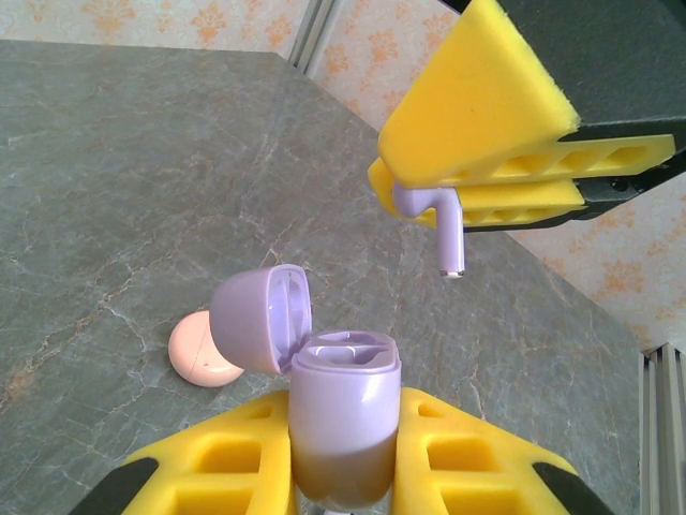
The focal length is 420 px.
### Is the spot at (66,89) nearer the camera than the spot at (427,112), or is it the reverse?
[1] the spot at (427,112) [2] the spot at (66,89)
1

### Calculate the distance from the spot at (427,112) to the spot at (109,454).
[1] 14cm [2] 22cm
2

### The spot at (684,220) is how far from the camera?
[1] 112cm [2] 53cm
2

### depth from camera for the spot at (453,172)
[1] 6cm [2] 14cm [3] 4cm [4] 9cm
4

### Distance from the spot at (297,423) to the spot at (684,220)?
[1] 40cm [2] 106cm [3] 65cm
3

### What depth does the camera see the spot at (78,63) at?
[1] 12cm [2] 23cm [3] 44cm
3

### Which one is closer up, the spot at (109,454) or the spot at (297,423)?
[1] the spot at (109,454) [2] the spot at (297,423)
2

